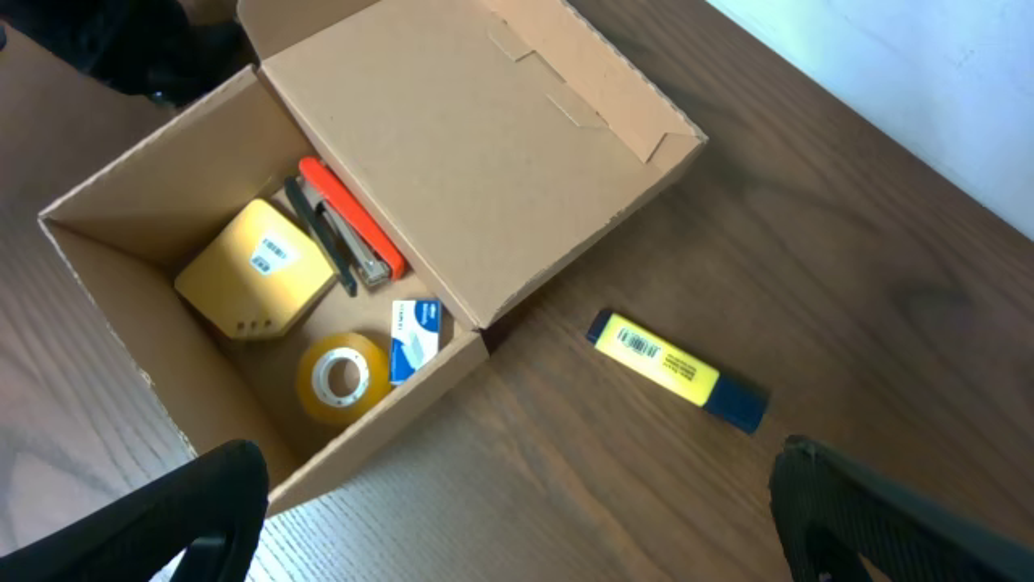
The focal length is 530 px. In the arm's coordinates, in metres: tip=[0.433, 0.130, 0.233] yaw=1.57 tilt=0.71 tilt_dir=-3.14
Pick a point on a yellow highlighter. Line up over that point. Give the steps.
Yellow highlighter: at (619, 338)
Going straight down, the gripper lands at: (513, 451)
Error right in the image ≈ 0.065 m
Error up in the image ≈ 0.069 m
Image right, in the arm's axes = (cos(yaw), sin(yaw)) = (cos(1.57), sin(1.57)) = (0.001, 1.000)
Image up, in the arm's axes = (-sin(yaw), cos(yaw)) = (-1.000, 0.001)
Move = error right * image right + error up * image up = 0.065 * (0.001, 1.000) + 0.069 * (-1.000, 0.001) = (-0.069, 0.065) m
Target = tip + move = (0.433, 0.130) + (-0.069, 0.065) = (0.364, 0.195) m
Length of the move = sqrt((-0.069)^2 + 0.065^2) = 0.095 m
Lined up before the move (within 0.02 m)? 0.095 >= 0.02, so no
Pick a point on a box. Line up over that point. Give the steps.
Box: at (501, 138)
Going straight down, the gripper lands at: (513, 451)
Error right in the image ≈ -0.008 m
Error up in the image ≈ 0.162 m
Image right, in the arm's axes = (cos(yaw), sin(yaw)) = (cos(1.57), sin(1.57)) = (0.001, 1.000)
Image up, in the arm's axes = (-sin(yaw), cos(yaw)) = (-1.000, 0.001)
Move = error right * image right + error up * image up = -0.008 * (0.001, 1.000) + 0.162 * (-1.000, 0.001) = (-0.162, -0.008) m
Target = tip + move = (0.433, 0.130) + (-0.162, -0.008) = (0.271, 0.122) m
Length of the move = sqrt((-0.162)^2 + (-0.008)^2) = 0.162 m
Lined up before the move (within 0.02 m)? 0.162 >= 0.02, so no
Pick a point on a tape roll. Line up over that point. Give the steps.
Tape roll: at (343, 348)
Going straight down, the gripper lands at: (513, 451)
Error right in the image ≈ -0.106 m
Error up in the image ≈ 0.061 m
Image right, in the arm's axes = (cos(yaw), sin(yaw)) = (cos(1.57), sin(1.57)) = (0.001, 1.000)
Image up, in the arm's axes = (-sin(yaw), cos(yaw)) = (-1.000, 0.001)
Move = error right * image right + error up * image up = -0.106 * (0.001, 1.000) + 0.061 * (-1.000, 0.001) = (-0.061, -0.106) m
Target = tip + move = (0.433, 0.130) + (-0.061, -0.106) = (0.372, 0.024) m
Length of the move = sqrt((-0.061)^2 + (-0.106)^2) = 0.122 m
Lined up before the move (within 0.02 m)? 0.122 >= 0.02, so no
